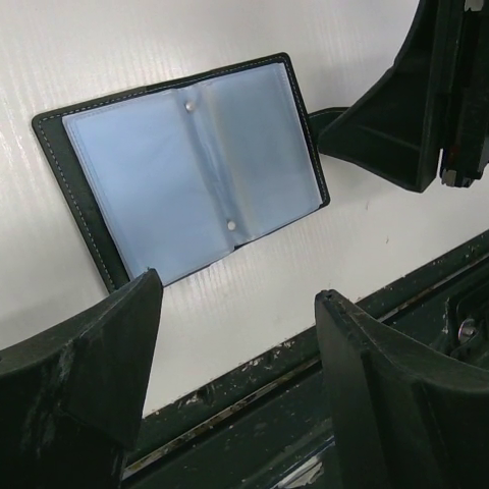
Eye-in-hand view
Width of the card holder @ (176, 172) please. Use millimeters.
101
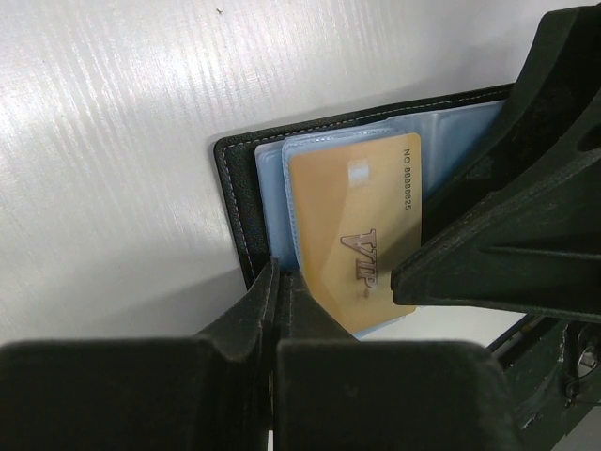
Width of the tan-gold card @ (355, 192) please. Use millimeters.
52
